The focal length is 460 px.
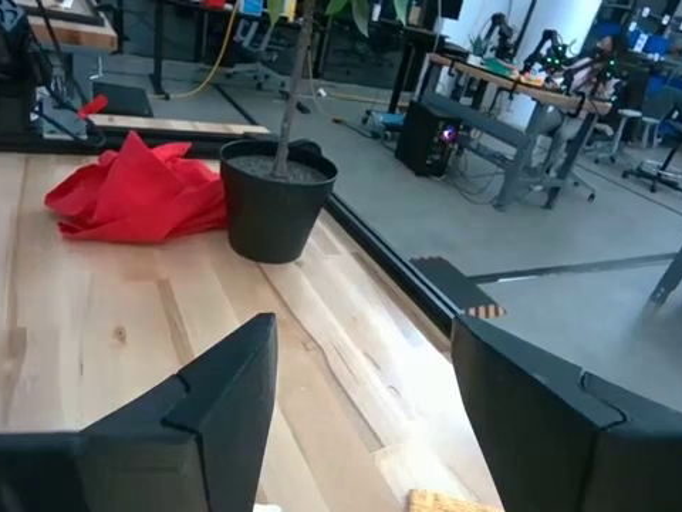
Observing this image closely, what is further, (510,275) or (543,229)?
(543,229)

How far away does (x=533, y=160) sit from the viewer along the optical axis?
142.65 inches

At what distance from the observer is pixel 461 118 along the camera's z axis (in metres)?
3.447

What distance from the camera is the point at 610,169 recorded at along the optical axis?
5175 mm

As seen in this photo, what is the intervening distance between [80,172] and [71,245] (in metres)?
0.088

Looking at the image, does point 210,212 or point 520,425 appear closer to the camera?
point 520,425

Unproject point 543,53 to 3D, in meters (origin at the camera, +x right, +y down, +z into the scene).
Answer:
(1.494, -1.493, 3.401)

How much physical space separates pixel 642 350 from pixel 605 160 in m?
3.692

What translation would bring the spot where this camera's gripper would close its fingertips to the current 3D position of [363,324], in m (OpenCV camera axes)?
(0.011, 0.044, 0.309)

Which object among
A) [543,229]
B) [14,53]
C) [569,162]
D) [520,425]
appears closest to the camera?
[520,425]

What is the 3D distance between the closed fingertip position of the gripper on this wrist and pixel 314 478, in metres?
0.210

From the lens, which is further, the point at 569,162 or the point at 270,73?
the point at 270,73

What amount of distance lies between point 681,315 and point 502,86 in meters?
1.769

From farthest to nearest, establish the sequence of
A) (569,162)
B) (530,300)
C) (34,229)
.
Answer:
(569,162)
(530,300)
(34,229)

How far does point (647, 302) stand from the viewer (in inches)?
101.97

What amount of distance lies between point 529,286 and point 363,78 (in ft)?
12.641

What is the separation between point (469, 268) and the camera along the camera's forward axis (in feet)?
8.069

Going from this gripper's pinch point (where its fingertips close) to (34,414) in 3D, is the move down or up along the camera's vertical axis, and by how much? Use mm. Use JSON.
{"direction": "down", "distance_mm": 77}

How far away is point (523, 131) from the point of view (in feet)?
10.764

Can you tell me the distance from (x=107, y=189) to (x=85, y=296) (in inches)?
4.43

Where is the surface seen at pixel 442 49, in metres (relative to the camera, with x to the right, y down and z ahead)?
(0.773, -1.574, 3.510)

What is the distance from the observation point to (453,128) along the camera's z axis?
3.452 metres

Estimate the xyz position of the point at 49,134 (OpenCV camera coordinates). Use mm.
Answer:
(-373, -155, 580)

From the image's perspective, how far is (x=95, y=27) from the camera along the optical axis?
150.1 cm

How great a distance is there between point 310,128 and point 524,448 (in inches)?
161.56

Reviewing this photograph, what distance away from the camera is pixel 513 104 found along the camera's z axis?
11.570 ft

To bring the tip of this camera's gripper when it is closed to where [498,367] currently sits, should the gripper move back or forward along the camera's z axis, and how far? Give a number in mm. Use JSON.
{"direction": "back", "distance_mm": 24}
